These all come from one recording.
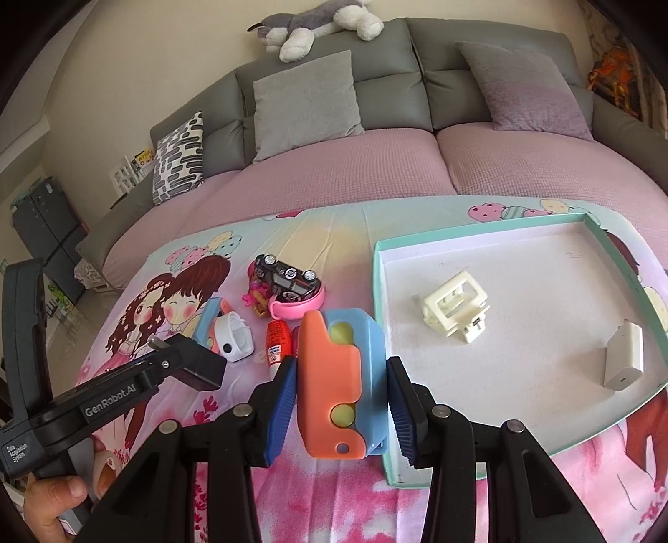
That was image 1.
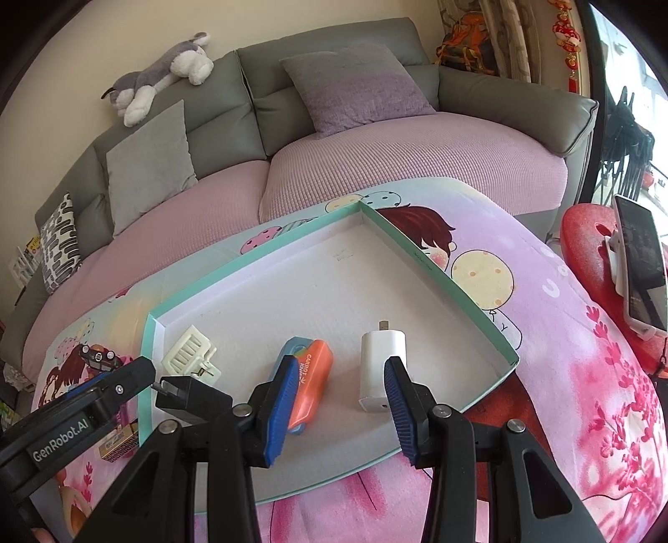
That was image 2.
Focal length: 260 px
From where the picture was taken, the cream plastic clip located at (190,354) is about 19.8 cm away.
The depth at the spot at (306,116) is 70.8 cm.
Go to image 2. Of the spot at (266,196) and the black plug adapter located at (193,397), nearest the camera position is the black plug adapter located at (193,397).
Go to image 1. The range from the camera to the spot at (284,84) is 67.6 cm.
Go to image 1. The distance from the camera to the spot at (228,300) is 32.4 cm.
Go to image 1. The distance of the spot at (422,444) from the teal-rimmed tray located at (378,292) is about 17.0 cm.
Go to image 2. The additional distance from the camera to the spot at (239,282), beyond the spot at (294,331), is 6.0 cm.
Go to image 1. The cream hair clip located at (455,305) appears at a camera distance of 19.6 cm.
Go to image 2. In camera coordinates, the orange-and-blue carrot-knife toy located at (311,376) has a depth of 16.5 cm.
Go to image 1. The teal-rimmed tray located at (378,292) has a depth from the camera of 23.0 cm.
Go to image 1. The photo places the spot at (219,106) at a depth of 87.4 cm.
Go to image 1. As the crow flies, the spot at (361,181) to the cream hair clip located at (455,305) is 36.2 cm.
